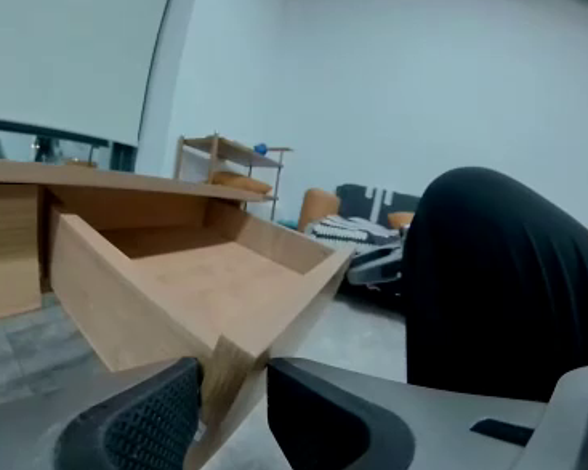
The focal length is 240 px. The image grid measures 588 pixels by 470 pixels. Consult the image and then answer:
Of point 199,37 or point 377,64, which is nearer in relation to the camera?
point 199,37

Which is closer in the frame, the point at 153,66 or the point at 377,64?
the point at 153,66

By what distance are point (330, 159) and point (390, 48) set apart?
100.4cm

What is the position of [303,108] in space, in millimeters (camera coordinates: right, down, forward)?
(111, -1013, 1862)

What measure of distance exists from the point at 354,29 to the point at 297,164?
123.5 cm

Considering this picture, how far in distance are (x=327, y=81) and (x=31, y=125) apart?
77.05 inches

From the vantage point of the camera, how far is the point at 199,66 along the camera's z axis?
1.098 metres

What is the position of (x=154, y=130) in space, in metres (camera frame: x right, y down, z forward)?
(-0.695, -0.559, 1.057)

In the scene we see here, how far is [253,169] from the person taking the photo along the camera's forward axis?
74.32 inches

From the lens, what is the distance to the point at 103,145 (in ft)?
3.125

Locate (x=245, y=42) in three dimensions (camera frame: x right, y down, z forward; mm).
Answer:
(-258, -1335, 1406)

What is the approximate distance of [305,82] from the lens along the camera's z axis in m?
1.835

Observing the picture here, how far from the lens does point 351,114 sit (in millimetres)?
1771

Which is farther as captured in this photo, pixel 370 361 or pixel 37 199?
pixel 370 361

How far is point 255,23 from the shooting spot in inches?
56.70

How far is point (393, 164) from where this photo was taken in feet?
5.649

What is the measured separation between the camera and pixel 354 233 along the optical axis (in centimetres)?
117.8

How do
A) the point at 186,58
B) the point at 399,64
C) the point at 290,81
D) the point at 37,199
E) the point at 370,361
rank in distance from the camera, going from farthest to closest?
the point at 290,81 > the point at 399,64 > the point at 186,58 > the point at 370,361 > the point at 37,199

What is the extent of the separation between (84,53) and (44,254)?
1.183m

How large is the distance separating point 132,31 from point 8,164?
1385 mm

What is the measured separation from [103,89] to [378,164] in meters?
1.764

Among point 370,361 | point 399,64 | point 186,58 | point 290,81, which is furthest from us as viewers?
point 290,81

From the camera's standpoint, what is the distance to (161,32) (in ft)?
3.296
